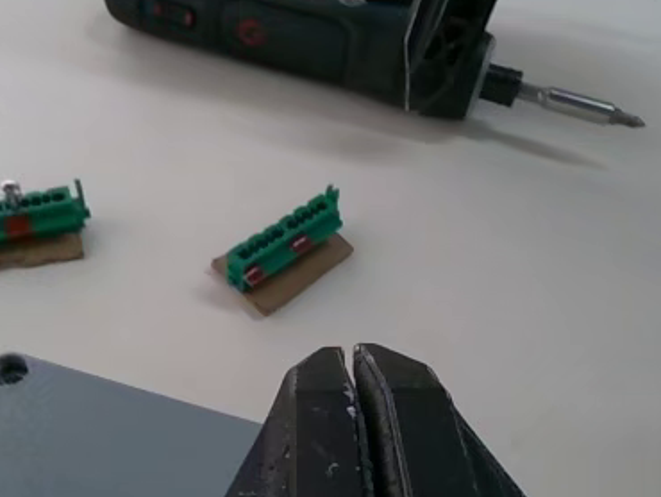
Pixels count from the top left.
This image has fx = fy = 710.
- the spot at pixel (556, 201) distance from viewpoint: 0.287 metres
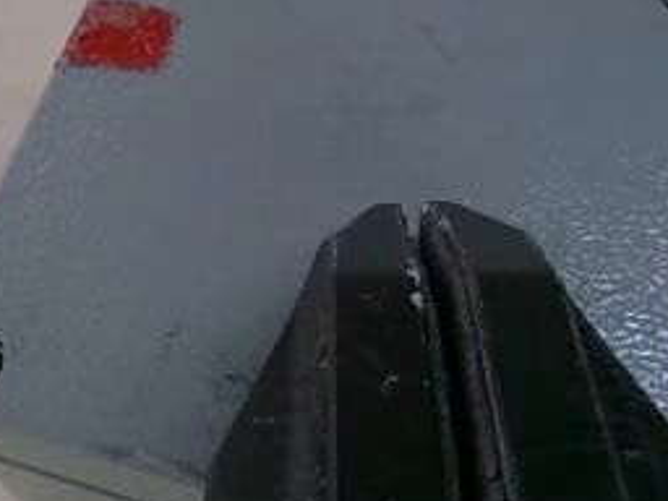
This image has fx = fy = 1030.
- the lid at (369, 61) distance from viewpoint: 0.113 metres
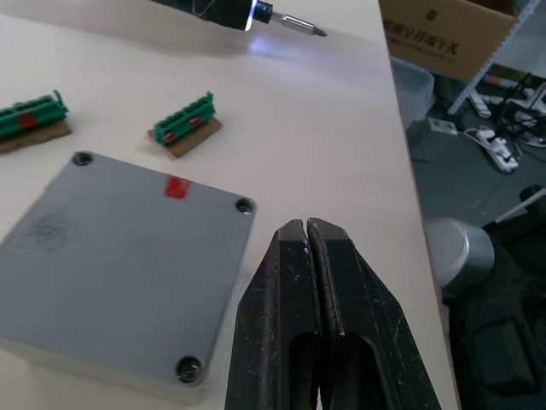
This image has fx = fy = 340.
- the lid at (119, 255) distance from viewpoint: 0.112 metres
